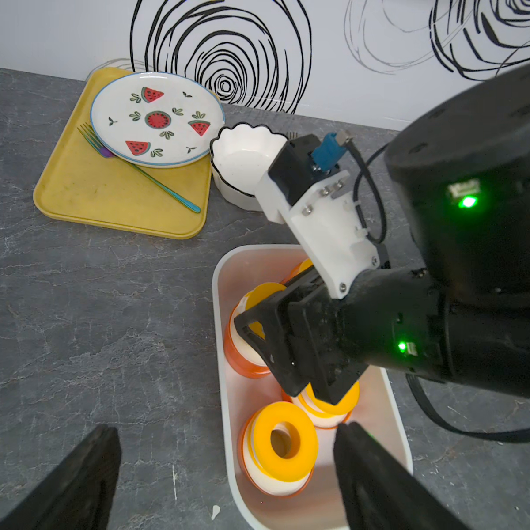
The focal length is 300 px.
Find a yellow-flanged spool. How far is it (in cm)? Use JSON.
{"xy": [277, 440], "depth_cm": 27.7}
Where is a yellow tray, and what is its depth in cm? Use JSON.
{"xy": [92, 190], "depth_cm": 40.8}
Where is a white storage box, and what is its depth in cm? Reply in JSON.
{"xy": [250, 266], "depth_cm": 35.2}
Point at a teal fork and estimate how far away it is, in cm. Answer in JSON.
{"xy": [85, 129], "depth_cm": 44.9}
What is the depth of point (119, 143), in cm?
44.3
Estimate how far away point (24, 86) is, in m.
0.48
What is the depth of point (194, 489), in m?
0.28
